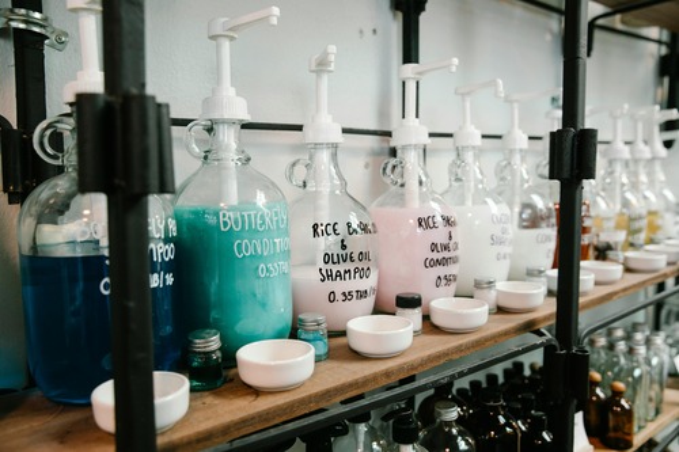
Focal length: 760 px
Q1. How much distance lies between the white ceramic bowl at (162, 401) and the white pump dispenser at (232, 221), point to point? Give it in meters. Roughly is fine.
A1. 0.22m

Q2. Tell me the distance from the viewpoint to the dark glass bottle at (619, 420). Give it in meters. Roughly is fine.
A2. 1.38m

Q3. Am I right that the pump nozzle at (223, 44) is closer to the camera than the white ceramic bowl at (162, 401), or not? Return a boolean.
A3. false

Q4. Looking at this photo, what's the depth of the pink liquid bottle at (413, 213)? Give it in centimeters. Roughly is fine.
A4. 102cm

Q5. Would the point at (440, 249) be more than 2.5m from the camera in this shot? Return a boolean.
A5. false

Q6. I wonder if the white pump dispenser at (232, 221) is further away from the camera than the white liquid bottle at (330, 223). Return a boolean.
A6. false

